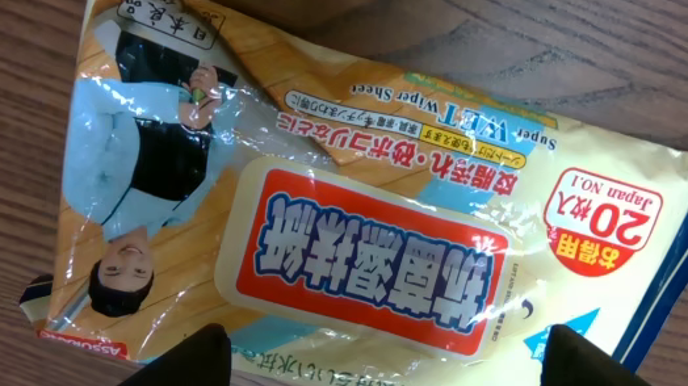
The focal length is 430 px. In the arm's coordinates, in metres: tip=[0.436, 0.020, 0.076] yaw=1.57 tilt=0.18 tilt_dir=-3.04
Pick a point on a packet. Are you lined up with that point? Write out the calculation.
Packet: at (327, 204)
Spot straight below the gripper: (380, 261)
Offset right in the image ≈ -0.017 m
Offset up in the image ≈ 0.019 m
Image right, in the arm's axes = (cos(yaw), sin(yaw)) = (cos(1.57), sin(1.57)) = (0.001, 1.000)
Image up, in the arm's axes = (-sin(yaw), cos(yaw)) = (-1.000, 0.001)
Move = offset right * image right + offset up * image up = -0.017 * (0.001, 1.000) + 0.019 * (-1.000, 0.001) = (-0.019, -0.017) m
New position = tip + move = (0.436, 0.020) + (-0.019, -0.017) = (0.417, 0.003) m
Length of the move = sqrt((-0.019)^2 + (-0.017)^2) = 0.025 m
Lined up (within 0.02 m)? 0.025 >= 0.02, so no
